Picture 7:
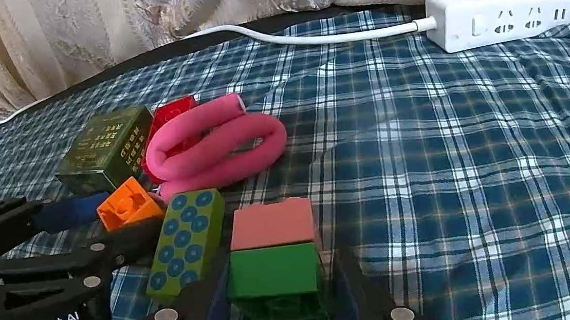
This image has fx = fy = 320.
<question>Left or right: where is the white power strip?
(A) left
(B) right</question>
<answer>B</answer>
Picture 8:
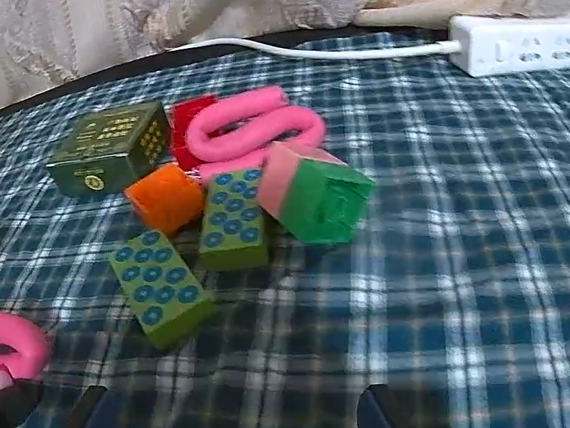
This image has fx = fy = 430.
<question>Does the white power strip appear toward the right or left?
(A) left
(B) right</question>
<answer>B</answer>
